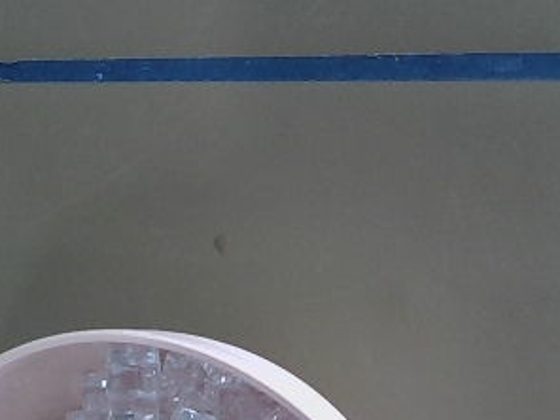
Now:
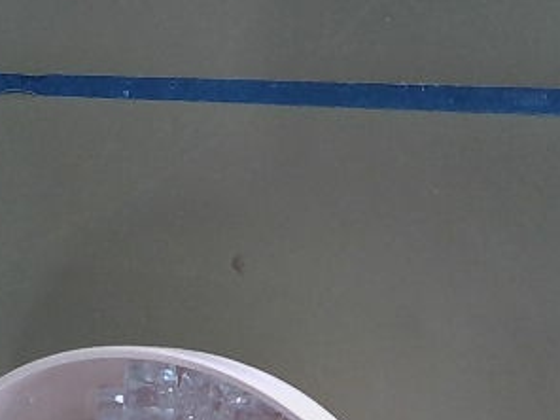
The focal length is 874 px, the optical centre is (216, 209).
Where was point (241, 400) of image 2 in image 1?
[225, 379]
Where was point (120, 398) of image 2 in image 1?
[103, 383]
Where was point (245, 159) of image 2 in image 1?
[221, 138]
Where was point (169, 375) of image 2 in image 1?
[152, 358]
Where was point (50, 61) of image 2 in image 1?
[22, 47]
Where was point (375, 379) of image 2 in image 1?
[360, 353]
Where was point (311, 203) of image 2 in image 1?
[289, 179]
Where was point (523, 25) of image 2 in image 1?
out of view
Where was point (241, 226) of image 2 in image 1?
[220, 205]
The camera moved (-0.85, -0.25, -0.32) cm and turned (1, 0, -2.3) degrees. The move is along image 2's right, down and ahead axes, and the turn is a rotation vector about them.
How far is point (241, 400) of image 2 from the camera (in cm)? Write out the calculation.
Match in image 1: (225, 379)
Lens distortion: small
With the camera's turn undone = (225, 379) rotated by (-1, 0, 2.3) degrees = (218, 395)
Disparity in x = 218 - 241 = -23 px
Pixels from centre = 218 - 216 = 2 px
Depth = (focal length * move right - pixels from centre * move ahead) / disparity = (874 * (-0.85) - 2 * (-0.32)) / (-23) = (-742.9 - (-0.64)) / (-23) = -742.26 / (-23) = 32.3 cm
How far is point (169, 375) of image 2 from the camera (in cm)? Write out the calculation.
Match in image 1: (152, 358)
Lens distortion: small
With the camera's turn undone = (152, 358) rotated by (-1, 0, 2.3) degrees = (146, 371)
Disparity in x = 146 - 169 = -23 px
Pixels from centre = 146 - 216 = -70 px
Depth = (focal length * move right - pixels from centre * move ahead) / disparity = (874 * (-0.85) - (-70) * (-0.32)) / (-23) = (-742.9 - 22.4) / (-23) = -765.3 / (-23) = 33.3 cm
